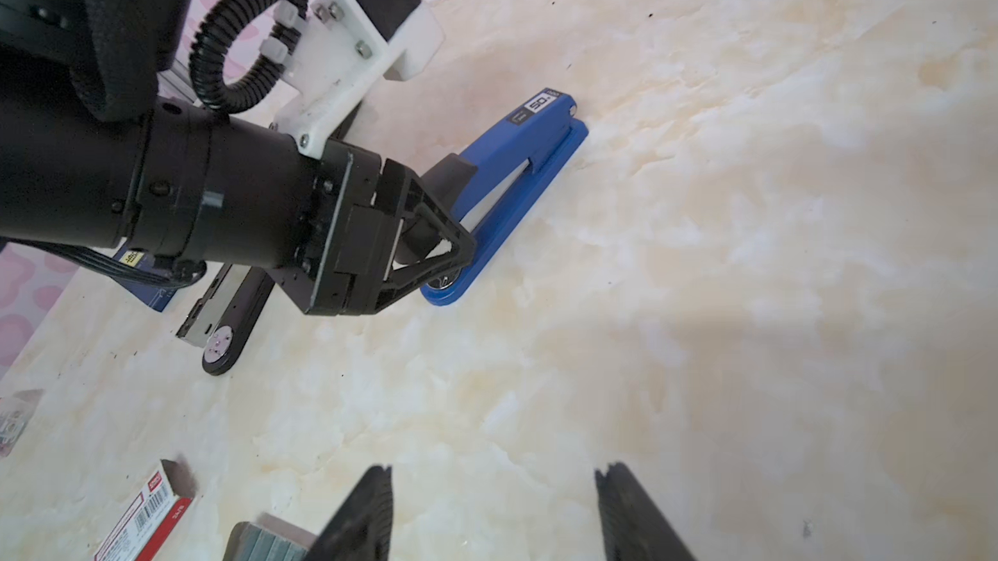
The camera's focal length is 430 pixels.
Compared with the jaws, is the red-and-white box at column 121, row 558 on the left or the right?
Left.
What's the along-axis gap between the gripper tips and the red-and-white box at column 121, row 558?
10.0 cm.
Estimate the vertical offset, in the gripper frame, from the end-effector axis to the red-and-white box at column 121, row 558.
20.3 cm down.
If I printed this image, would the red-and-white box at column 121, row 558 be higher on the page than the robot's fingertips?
No.
